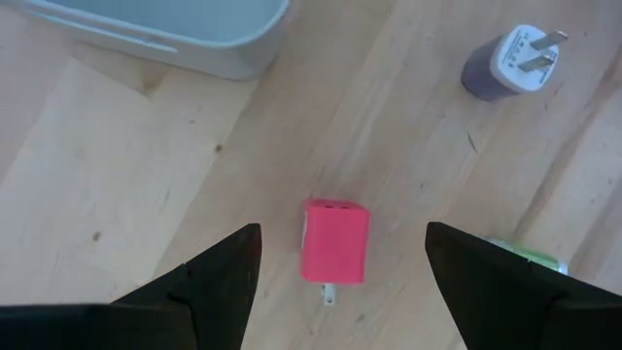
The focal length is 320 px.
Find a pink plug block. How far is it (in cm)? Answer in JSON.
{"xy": [335, 241], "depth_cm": 15.9}
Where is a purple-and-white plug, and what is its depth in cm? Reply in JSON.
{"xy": [510, 62], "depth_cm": 16.0}
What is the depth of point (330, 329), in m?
0.20
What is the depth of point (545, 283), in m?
0.06
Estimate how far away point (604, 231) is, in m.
0.21
